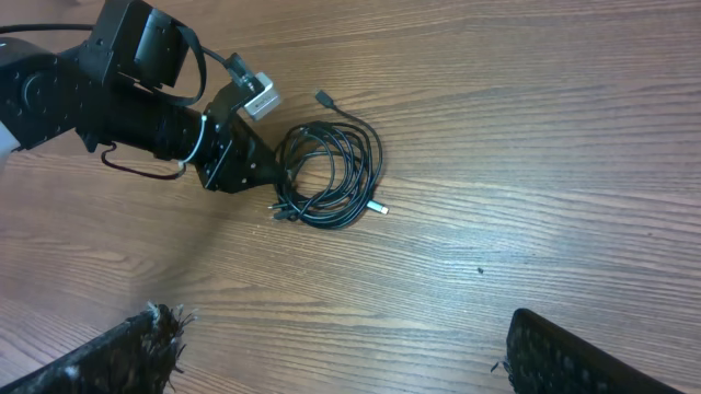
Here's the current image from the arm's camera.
(1) What's the 3D distance the surface at column 352, row 306 to the surface at column 555, row 205? I need it in inches. Number only.
Solution: 10
(2) Compute the depth of the surface at column 226, row 345 in camera coordinates. I need it in inches. Number only.
Solution: 19
(3) depth of the surface at column 544, row 105
I need it in inches. Number only.
Solution: 16
(4) How far is the surface at column 352, row 306 from me, looking through this camera? I need it in inches. Number only.
Solution: 17
